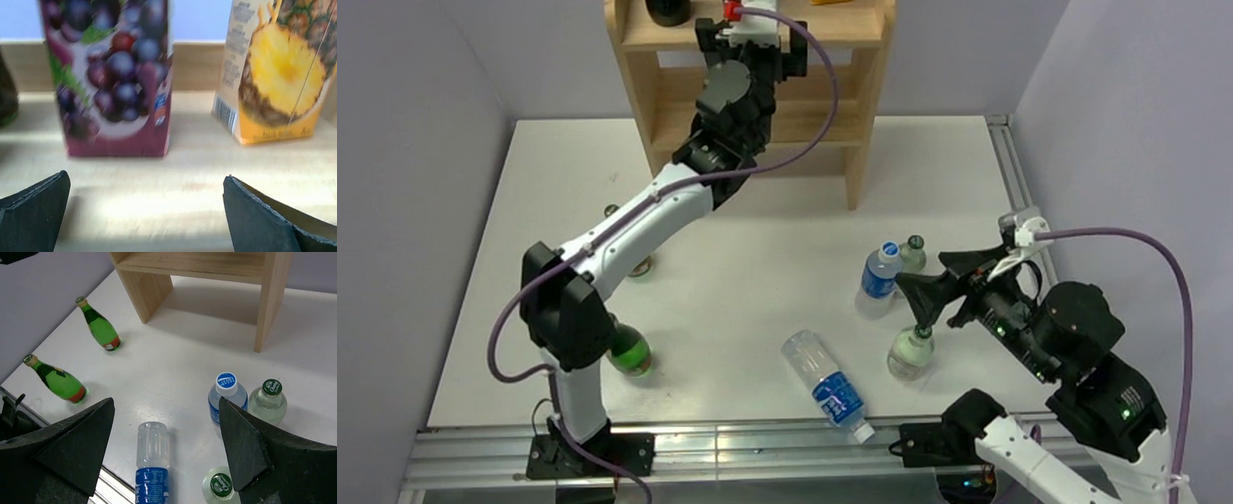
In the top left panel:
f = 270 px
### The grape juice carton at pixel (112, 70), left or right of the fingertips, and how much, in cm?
left by 2.0

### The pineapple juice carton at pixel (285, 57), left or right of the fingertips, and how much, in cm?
right by 9.0

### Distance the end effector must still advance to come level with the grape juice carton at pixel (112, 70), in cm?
5.1

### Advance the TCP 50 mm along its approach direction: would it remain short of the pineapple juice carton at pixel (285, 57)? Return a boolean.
True

